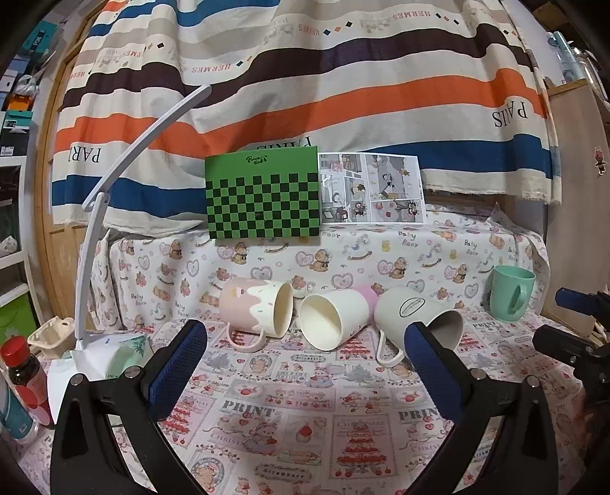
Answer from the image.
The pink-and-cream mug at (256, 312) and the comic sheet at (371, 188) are 32.4 cm apart.
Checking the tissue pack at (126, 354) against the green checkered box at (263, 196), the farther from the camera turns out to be the green checkered box.
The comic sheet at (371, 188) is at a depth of 44.7 cm.
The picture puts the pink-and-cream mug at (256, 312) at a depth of 30.0 cm.
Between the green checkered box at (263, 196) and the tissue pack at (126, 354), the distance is 27.1 cm.
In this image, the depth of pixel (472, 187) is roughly 36.9 cm.
